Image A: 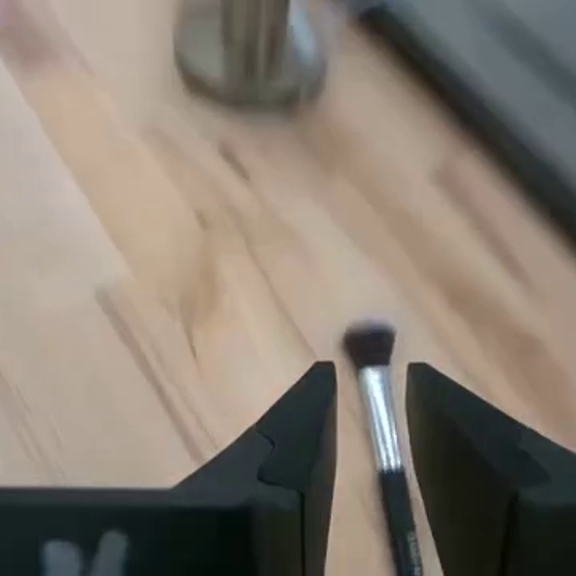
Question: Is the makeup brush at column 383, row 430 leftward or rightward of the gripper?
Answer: Right

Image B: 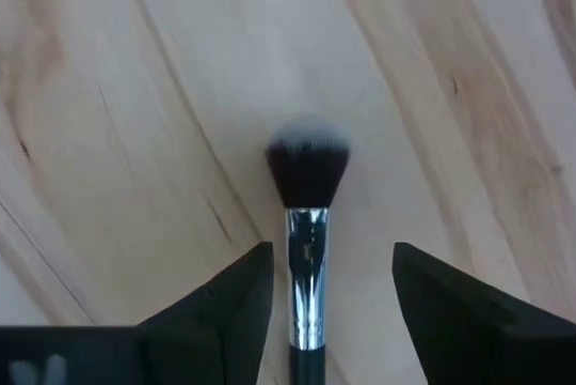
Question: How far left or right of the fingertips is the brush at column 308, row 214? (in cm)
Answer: Left 0.8 cm

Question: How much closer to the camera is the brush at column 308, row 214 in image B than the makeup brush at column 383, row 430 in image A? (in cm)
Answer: 12.9 cm

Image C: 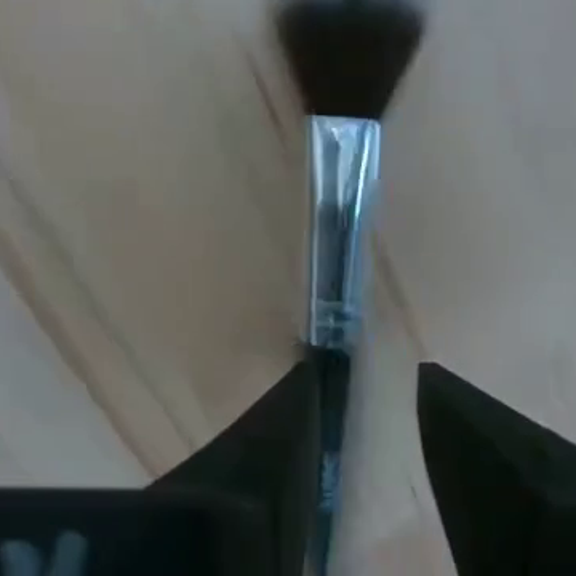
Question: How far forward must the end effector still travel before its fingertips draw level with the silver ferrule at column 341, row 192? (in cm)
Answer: 1.0 cm

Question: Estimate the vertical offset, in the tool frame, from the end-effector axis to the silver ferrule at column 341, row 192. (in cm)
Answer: Up 3.7 cm

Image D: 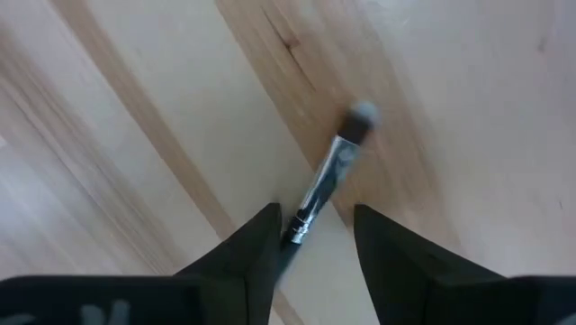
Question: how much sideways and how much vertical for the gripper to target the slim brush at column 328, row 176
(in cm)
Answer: Right 0.3 cm / up 1.7 cm

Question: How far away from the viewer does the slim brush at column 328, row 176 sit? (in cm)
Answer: 10.0 cm

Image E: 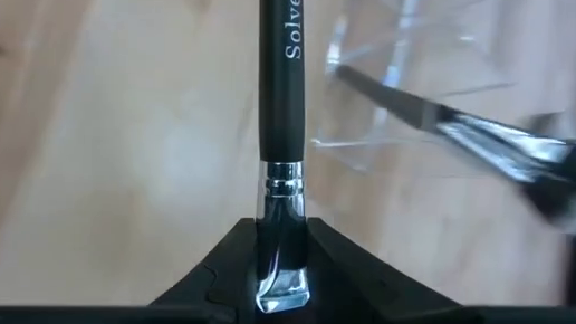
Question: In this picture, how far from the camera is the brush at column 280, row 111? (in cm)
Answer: 9.7 cm

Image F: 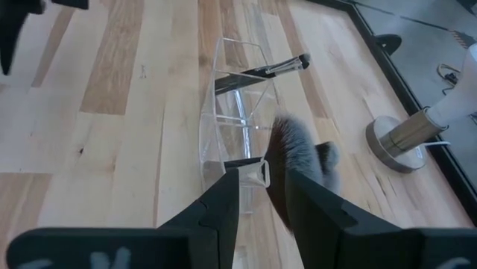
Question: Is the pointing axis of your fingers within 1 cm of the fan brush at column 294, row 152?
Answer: No

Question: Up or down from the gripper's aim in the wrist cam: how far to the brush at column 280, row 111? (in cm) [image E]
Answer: Up 3.6 cm

